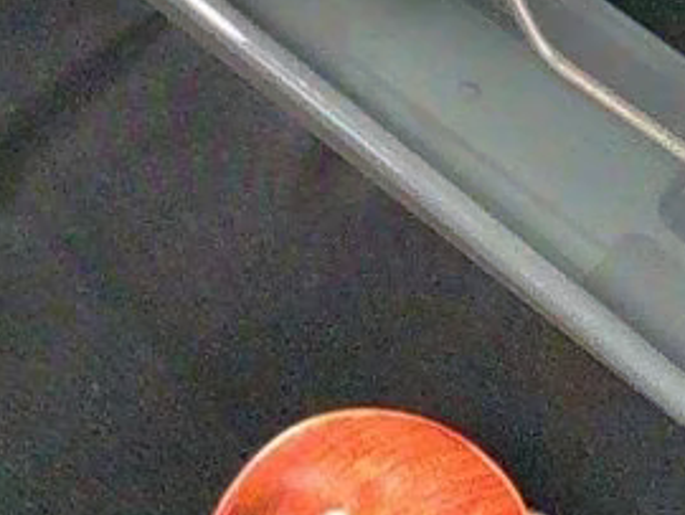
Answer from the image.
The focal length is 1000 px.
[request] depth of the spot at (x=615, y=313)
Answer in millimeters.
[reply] 214 millimeters
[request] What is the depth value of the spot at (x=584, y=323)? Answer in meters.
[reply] 0.207 meters
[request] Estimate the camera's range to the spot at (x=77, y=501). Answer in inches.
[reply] 8.1 inches
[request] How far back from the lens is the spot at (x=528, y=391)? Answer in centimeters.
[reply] 21.7 centimeters
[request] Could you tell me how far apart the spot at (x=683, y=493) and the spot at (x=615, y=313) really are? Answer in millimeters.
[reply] 40 millimeters
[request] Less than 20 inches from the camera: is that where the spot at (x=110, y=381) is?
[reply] yes
